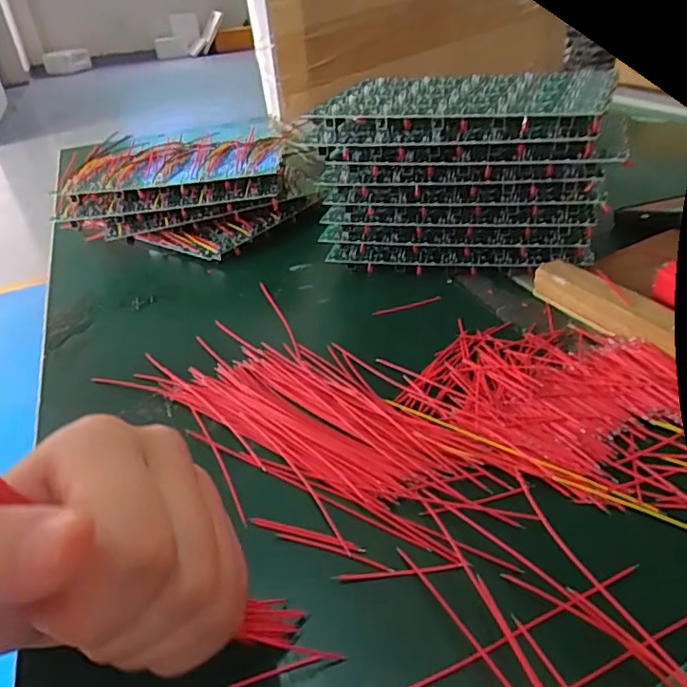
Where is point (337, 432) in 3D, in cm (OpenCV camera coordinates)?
(-0.3, 4.3, 27.9)

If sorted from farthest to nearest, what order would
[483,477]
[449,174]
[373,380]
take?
[449,174], [373,380], [483,477]

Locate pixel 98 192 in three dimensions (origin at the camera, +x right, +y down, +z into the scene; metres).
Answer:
(-0.193, -0.119, 0.457)

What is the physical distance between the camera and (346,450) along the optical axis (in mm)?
267

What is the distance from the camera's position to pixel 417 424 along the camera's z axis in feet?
0.89

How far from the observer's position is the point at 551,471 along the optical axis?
0.24 meters

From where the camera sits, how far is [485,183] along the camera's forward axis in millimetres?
355

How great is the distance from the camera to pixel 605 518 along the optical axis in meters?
0.23

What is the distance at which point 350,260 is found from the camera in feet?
1.36

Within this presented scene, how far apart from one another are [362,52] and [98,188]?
0.53 metres

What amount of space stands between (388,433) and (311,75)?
69.9cm

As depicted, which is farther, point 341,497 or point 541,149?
point 541,149

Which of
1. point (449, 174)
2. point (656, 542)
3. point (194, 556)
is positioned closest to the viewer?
point (194, 556)

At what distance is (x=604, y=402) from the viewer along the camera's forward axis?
273 millimetres

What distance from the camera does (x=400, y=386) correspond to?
299 millimetres

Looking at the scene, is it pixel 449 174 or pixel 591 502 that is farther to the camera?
pixel 449 174

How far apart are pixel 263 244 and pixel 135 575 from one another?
0.37 metres

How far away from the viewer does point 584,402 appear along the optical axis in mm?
274

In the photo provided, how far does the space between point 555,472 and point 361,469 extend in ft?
0.27

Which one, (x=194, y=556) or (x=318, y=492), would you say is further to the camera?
(x=318, y=492)

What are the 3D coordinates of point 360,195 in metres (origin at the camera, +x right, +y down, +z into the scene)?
(0.011, -0.098, 0.387)

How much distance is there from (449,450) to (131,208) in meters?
0.34

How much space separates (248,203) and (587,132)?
25.1 centimetres
